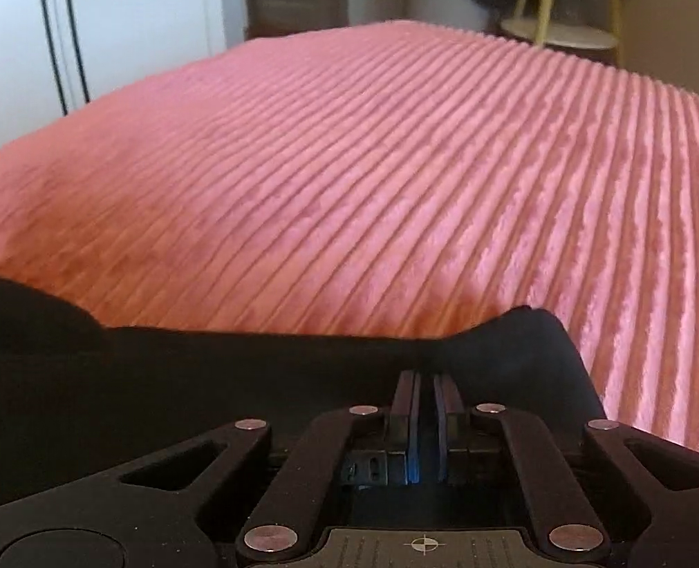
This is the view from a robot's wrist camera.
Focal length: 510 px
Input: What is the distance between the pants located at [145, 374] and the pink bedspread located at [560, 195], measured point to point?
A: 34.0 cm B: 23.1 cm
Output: B
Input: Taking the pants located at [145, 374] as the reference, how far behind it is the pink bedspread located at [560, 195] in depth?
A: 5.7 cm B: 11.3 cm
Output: B
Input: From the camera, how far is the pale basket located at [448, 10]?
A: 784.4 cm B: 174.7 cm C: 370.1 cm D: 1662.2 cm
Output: B
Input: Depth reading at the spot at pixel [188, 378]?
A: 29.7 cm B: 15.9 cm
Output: B
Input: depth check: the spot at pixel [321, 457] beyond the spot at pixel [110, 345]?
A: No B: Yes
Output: A
